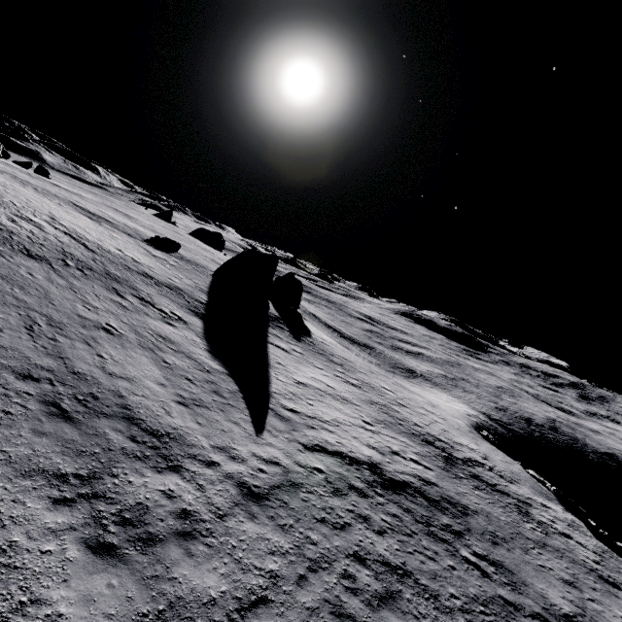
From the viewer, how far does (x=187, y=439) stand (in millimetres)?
10461

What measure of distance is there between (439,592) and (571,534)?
1502 cm

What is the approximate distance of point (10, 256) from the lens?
14188 millimetres

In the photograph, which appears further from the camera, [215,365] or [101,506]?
[215,365]

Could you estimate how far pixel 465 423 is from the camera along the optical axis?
36.6m

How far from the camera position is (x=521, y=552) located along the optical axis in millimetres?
13953

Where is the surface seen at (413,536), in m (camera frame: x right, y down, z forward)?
(3.73, 8.22, 11.32)

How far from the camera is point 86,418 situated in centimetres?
898

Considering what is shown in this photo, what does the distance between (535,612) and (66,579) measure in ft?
46.7

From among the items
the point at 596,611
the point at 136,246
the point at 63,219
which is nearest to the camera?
the point at 596,611

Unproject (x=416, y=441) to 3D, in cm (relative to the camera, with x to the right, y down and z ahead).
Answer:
(689, 854, 2031)

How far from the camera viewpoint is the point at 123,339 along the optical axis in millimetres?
13766

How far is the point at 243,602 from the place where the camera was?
6.73m

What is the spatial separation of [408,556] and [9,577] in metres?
10.4

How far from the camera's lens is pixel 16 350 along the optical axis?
9.57 m

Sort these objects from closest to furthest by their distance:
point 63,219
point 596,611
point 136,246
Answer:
point 596,611
point 63,219
point 136,246

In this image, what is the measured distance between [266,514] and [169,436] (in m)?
3.93

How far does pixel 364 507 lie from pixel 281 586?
5.00 metres

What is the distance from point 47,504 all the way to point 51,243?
1719 cm

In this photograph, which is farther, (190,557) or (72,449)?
(72,449)

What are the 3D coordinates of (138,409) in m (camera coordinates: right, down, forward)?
(-5.77, 3.30, 10.40)

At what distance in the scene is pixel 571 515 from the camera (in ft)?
72.6
